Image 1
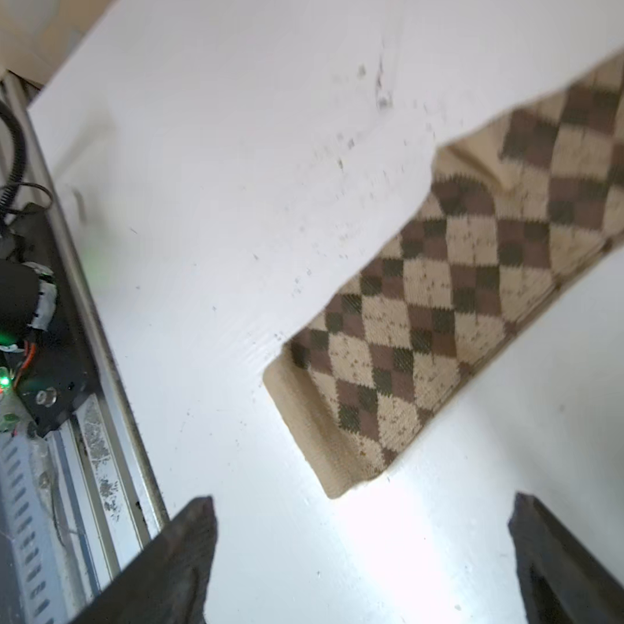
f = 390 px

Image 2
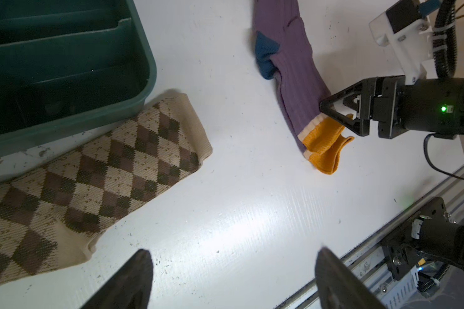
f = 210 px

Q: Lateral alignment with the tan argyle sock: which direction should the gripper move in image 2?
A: Left
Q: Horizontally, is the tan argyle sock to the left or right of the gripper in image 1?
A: Right
